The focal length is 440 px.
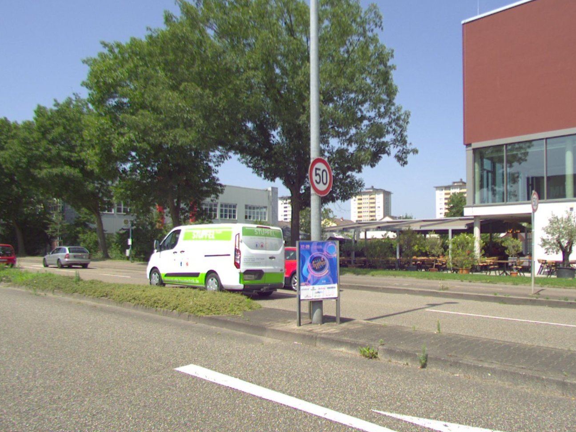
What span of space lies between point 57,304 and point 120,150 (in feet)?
57.4

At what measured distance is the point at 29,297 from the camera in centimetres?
1278

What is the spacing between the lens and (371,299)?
41.3 feet

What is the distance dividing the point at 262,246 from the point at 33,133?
35314mm

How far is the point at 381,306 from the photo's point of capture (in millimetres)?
10852

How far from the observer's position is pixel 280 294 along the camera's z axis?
10.5 m

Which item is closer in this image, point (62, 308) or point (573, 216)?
point (62, 308)

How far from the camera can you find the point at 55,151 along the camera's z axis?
37.8 metres

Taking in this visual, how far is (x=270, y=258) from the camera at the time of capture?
10.4m

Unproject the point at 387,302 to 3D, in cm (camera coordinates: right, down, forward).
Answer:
(274, 231, 1196)

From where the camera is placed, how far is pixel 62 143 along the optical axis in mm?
38384

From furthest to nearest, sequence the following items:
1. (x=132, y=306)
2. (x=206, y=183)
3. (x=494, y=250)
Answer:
1. (x=206, y=183)
2. (x=494, y=250)
3. (x=132, y=306)

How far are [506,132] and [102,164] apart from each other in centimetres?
2454

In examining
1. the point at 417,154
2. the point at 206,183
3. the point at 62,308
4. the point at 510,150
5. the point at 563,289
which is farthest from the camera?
the point at 206,183

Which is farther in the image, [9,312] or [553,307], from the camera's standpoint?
[553,307]

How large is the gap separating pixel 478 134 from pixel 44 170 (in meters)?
31.9

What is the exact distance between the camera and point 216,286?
11495 mm

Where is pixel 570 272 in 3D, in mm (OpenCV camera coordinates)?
(11816, 2300, 17621)

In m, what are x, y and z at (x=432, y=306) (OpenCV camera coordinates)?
(3.72, 2.25, 11.05)

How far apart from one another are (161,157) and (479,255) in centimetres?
1844

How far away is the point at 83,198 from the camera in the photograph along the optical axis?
130 ft

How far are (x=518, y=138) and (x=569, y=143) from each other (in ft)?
7.88

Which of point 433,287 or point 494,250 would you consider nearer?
point 433,287
